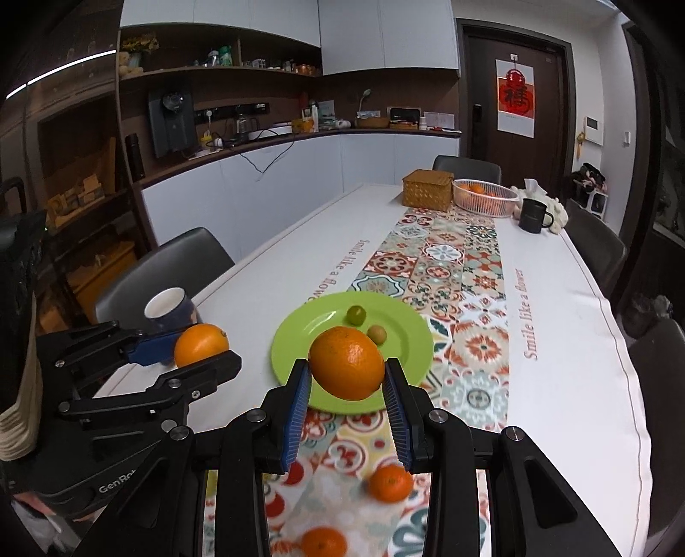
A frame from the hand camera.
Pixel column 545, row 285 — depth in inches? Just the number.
17.6
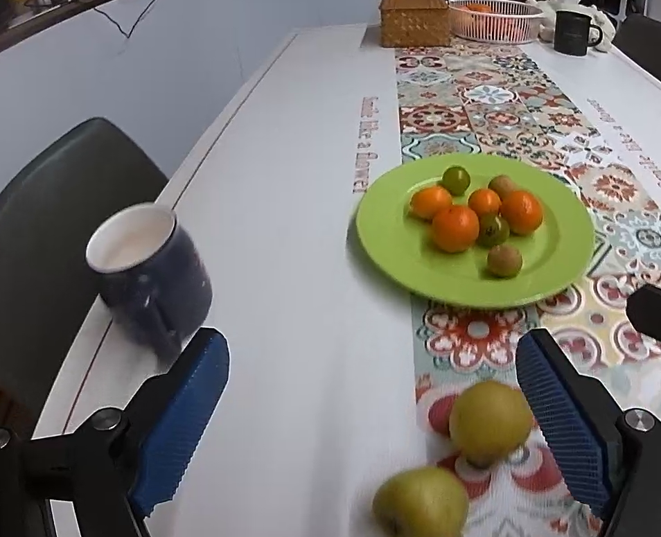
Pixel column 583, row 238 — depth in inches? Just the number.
12.7
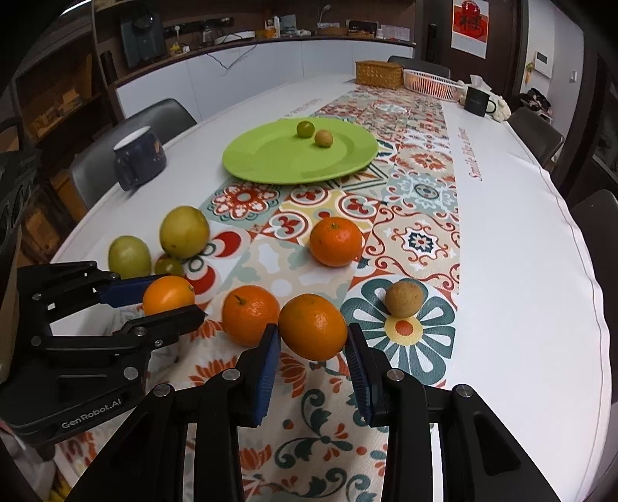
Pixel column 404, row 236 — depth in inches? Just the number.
8.4
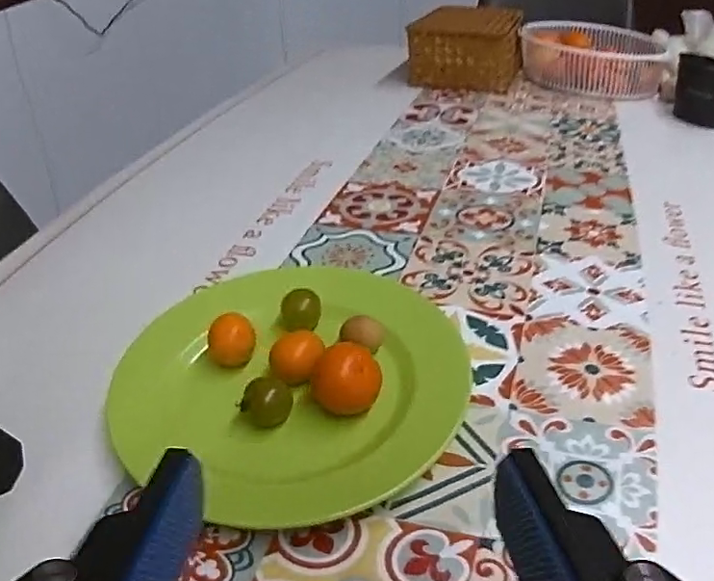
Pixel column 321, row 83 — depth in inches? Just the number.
36.2
